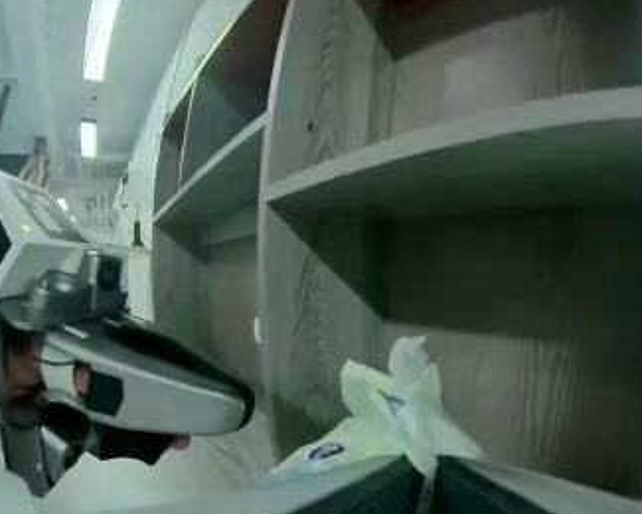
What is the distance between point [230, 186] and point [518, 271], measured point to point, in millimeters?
approx 385 millimeters
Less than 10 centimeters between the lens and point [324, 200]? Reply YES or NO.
NO
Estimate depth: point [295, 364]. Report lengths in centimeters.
The depth is 24.3 centimeters.
